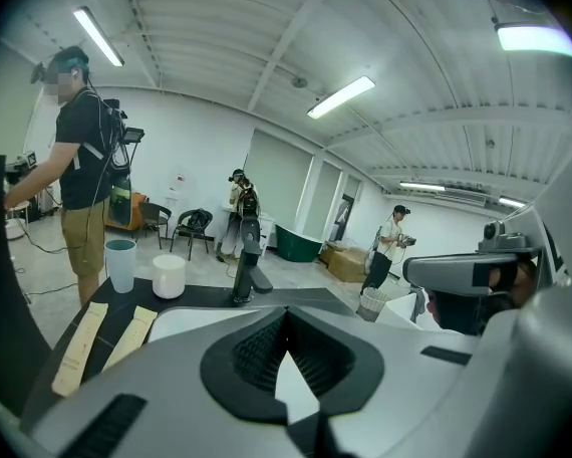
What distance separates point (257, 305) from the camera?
16.62 inches

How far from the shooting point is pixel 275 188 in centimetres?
340.0

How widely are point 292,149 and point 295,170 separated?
19.88 inches

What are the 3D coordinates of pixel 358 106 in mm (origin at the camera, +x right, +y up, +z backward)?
(1134, 1904, -1889)

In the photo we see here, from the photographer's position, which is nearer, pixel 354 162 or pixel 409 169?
pixel 409 169

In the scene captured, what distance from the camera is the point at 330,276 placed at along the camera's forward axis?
2.954m

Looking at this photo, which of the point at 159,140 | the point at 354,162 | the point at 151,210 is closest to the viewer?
the point at 151,210

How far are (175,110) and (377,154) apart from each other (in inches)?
172.54

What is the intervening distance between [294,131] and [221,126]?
1496 mm

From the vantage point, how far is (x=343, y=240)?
4585 mm

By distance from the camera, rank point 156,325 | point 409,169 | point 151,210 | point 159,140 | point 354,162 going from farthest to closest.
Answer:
1. point 354,162
2. point 409,169
3. point 159,140
4. point 151,210
5. point 156,325

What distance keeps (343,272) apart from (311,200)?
74.76 inches

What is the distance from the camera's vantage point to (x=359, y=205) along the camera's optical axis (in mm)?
4499

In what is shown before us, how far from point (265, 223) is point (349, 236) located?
117.51 inches

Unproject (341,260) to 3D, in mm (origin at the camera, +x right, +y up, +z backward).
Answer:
(1150, -647, -2993)

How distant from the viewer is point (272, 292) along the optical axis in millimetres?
519

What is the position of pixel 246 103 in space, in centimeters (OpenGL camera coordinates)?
(-74.2, 241.5, -241.4)

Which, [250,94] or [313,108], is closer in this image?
[313,108]

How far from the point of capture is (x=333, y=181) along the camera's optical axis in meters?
4.014

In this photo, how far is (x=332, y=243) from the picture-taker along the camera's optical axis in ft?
12.002

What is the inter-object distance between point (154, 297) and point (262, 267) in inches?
88.08

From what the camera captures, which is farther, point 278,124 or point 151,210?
point 278,124

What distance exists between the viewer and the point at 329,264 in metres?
3.290
